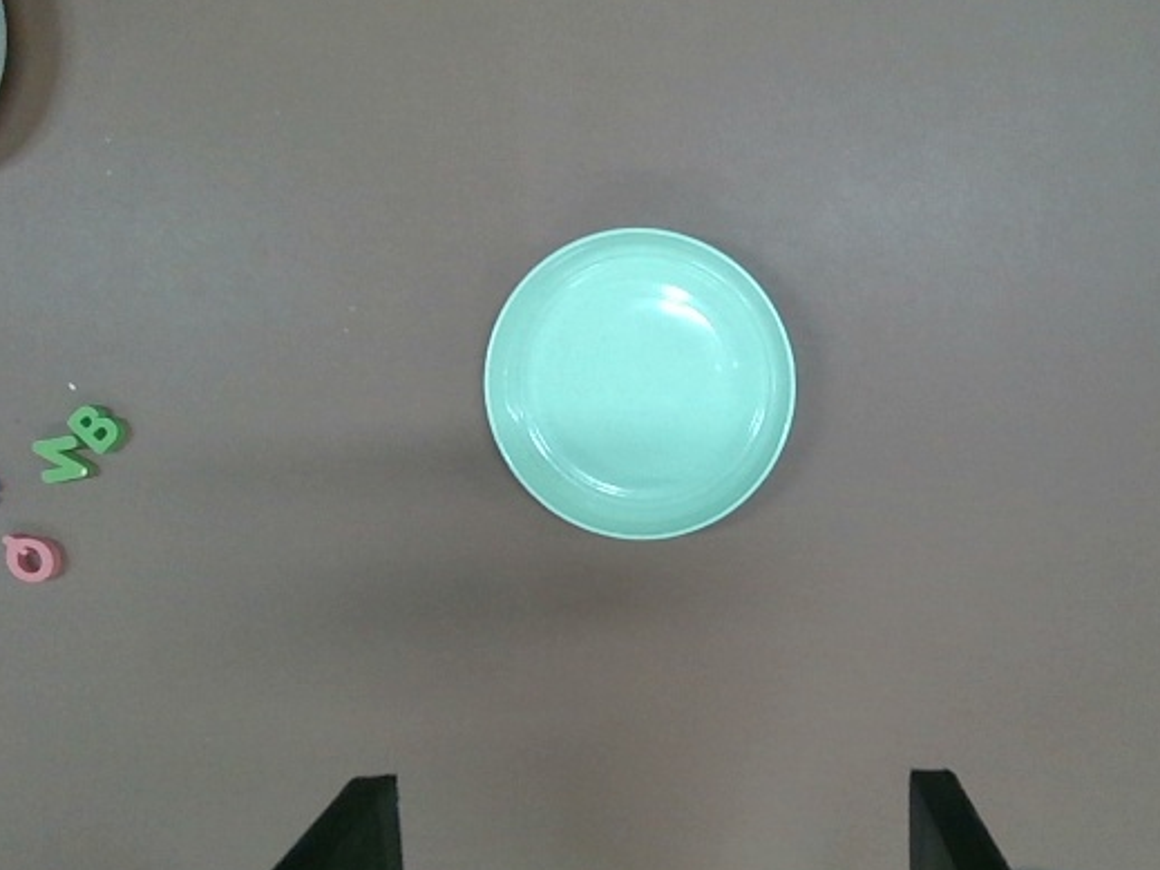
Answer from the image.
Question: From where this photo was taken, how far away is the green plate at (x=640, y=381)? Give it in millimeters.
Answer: Roughly 570 millimeters

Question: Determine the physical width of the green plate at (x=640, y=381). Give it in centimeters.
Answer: Roughly 19.8 centimeters

